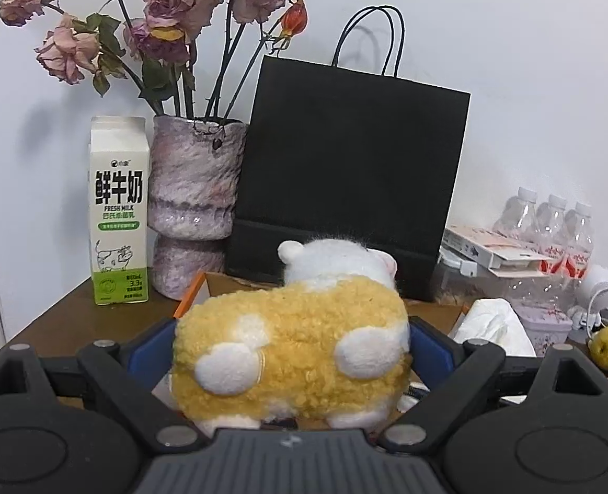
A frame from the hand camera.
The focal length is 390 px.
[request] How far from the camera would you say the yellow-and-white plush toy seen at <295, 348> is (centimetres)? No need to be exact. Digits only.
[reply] 12
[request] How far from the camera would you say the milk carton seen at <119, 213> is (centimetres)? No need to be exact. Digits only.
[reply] 43
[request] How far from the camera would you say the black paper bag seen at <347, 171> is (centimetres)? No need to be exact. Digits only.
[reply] 45
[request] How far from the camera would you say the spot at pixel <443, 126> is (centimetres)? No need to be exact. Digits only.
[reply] 42
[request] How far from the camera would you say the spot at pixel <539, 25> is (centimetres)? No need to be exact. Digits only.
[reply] 46
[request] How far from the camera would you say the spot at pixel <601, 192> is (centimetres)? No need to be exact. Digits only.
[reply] 53
